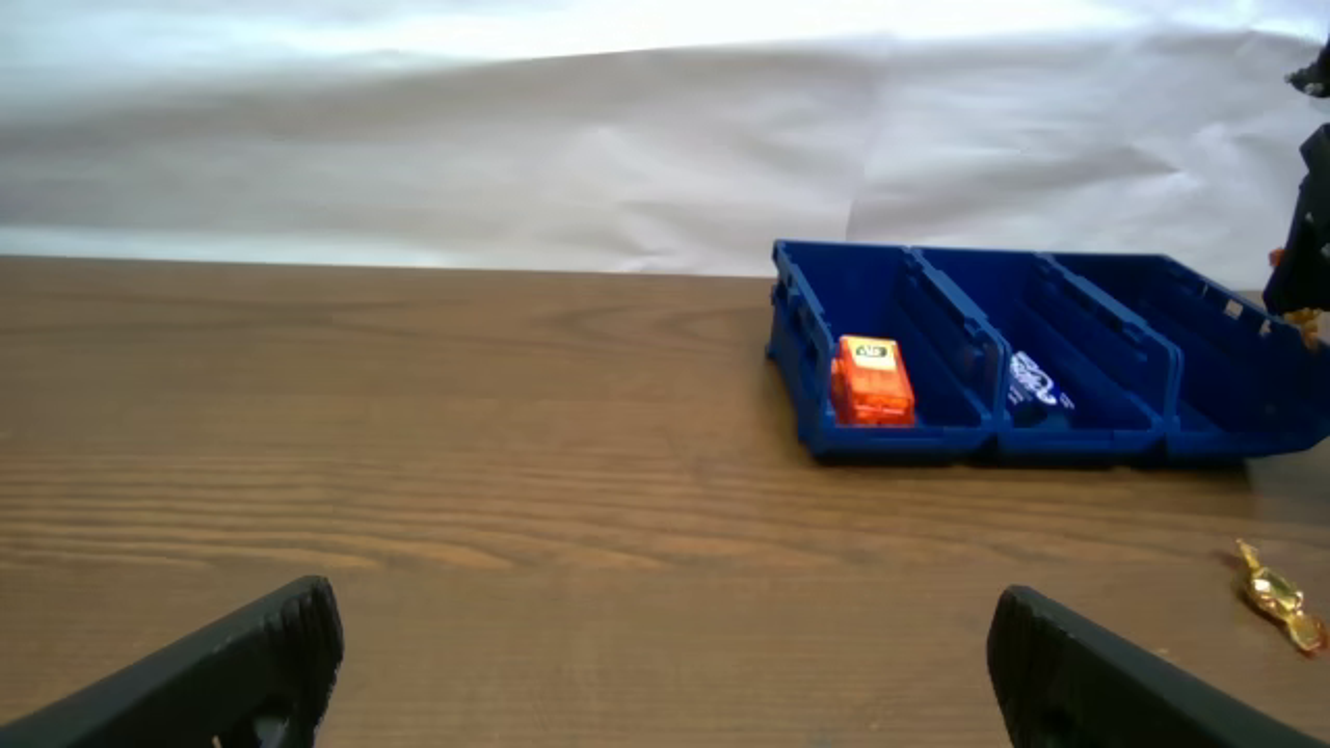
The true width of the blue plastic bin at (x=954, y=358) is 15.3cm.
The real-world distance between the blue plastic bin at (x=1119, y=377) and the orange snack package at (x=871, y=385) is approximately 15.5cm.
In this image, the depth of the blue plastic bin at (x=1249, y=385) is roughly 42.1cm.
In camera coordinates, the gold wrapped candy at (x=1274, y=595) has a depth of 31.4cm.
